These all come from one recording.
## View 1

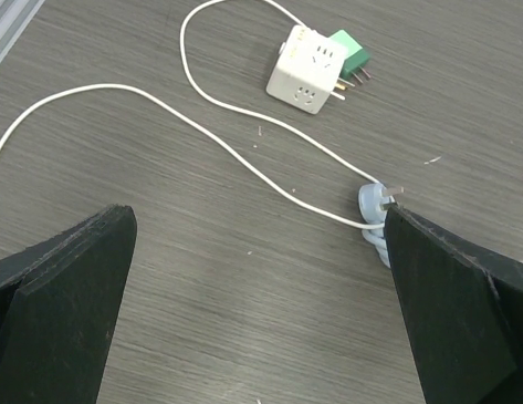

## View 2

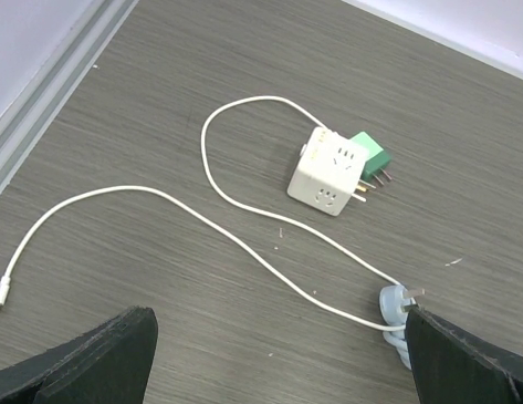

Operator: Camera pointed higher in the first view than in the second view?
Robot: No.
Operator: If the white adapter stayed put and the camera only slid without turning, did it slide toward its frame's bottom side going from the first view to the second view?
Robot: No.
